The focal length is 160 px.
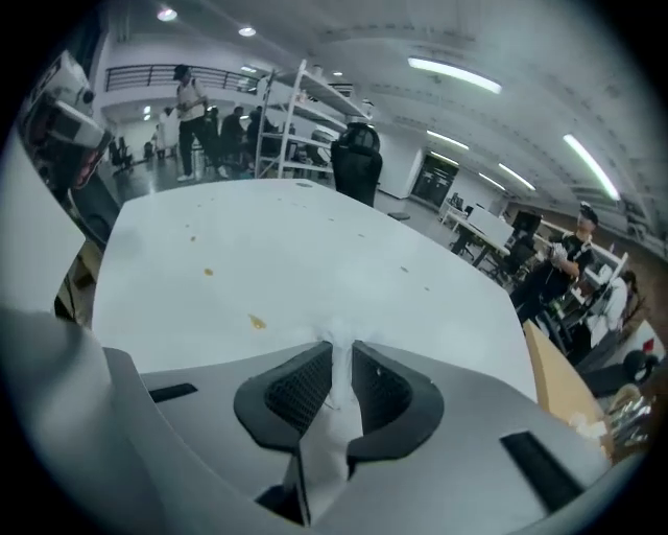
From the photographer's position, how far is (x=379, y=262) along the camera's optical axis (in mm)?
233

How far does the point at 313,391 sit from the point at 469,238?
225.9 centimetres

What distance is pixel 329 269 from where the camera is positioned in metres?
0.191

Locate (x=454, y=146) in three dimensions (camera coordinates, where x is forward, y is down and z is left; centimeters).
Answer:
(374.8, -389.8, -371.5)

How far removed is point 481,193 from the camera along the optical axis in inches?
143.34

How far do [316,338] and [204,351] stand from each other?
0.292 ft

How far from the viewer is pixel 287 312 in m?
0.130

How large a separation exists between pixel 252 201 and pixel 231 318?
0.276 meters

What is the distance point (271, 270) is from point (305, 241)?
0.076 metres

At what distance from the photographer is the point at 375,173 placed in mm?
792

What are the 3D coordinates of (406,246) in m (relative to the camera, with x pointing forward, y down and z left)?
(0.312, -0.041, -0.136)

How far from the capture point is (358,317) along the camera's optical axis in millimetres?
147

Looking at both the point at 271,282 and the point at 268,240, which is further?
the point at 268,240

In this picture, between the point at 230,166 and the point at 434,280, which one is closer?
the point at 434,280

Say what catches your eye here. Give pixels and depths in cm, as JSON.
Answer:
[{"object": "white tissue", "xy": [341, 402], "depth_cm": 9.4}, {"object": "table", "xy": [314, 262], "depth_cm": 19.2}]

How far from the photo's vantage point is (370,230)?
1.062ft

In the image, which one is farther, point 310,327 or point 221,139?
point 221,139

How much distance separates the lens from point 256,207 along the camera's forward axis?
274 millimetres
